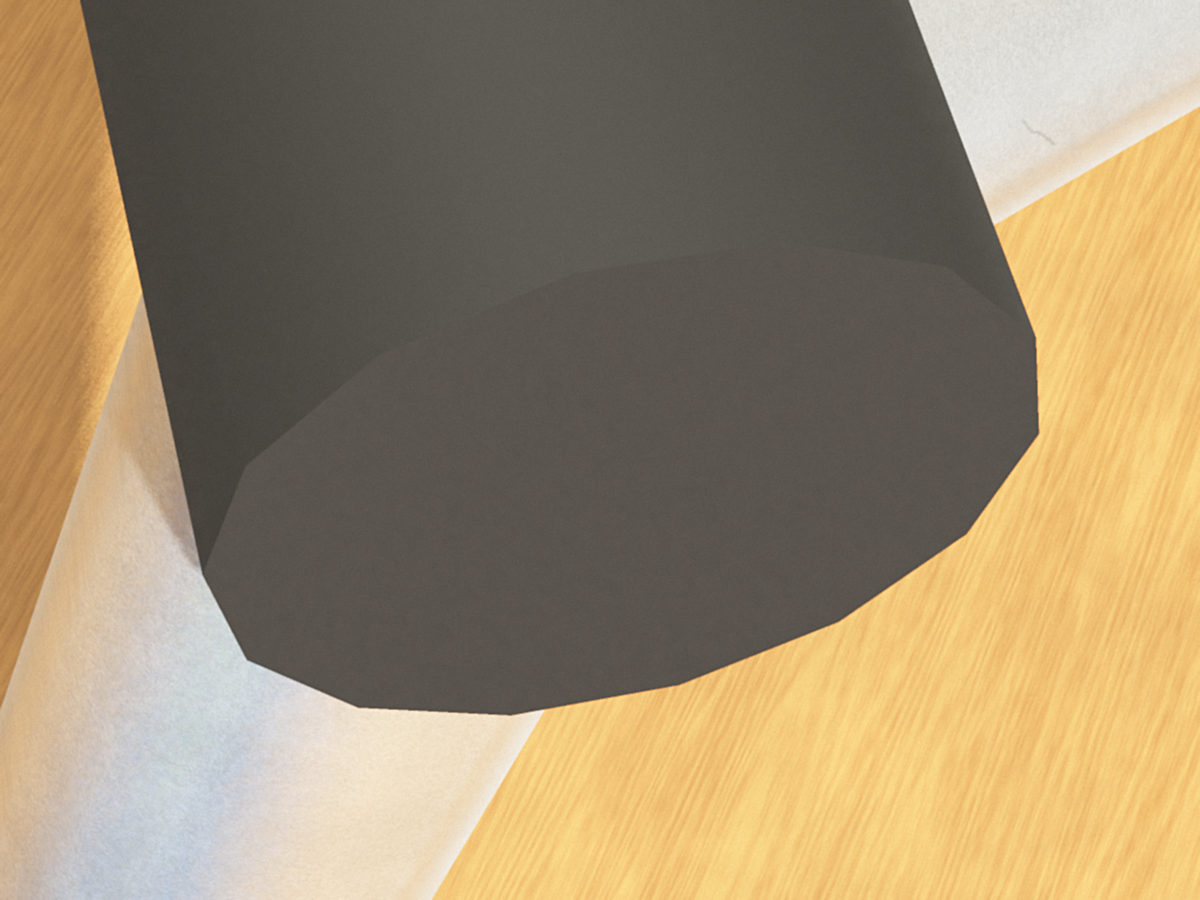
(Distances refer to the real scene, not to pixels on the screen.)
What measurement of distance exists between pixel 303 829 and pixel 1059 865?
522 millimetres

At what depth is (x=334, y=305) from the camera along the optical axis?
0.984 ft

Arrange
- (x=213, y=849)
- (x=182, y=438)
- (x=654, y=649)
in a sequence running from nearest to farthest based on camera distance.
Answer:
(x=182, y=438)
(x=654, y=649)
(x=213, y=849)

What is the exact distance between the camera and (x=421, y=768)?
0.400m

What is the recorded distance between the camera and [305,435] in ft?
0.992

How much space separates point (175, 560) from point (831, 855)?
53.8 cm

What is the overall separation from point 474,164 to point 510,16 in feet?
0.052

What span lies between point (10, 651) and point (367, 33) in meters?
0.617

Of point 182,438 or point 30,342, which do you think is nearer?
point 182,438

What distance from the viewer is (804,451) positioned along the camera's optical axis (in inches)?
12.90

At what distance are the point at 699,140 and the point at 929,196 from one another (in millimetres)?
25

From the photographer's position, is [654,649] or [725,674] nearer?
[654,649]

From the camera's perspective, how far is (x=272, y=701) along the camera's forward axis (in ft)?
1.258

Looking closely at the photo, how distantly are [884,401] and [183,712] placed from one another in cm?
11.1

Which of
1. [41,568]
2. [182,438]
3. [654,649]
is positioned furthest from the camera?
[41,568]

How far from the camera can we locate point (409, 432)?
0.306 meters

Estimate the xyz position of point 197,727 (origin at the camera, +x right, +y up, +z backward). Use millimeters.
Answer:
(-48, -33, -395)

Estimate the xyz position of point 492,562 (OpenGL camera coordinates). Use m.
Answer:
(-0.011, -0.011, -0.331)

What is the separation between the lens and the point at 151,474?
1.228 feet

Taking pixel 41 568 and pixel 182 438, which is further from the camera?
pixel 41 568

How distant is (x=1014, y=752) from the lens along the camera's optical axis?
0.917m

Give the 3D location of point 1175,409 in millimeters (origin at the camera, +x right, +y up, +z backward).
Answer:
(171, 12, -984)

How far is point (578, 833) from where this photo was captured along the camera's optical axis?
89.1 cm
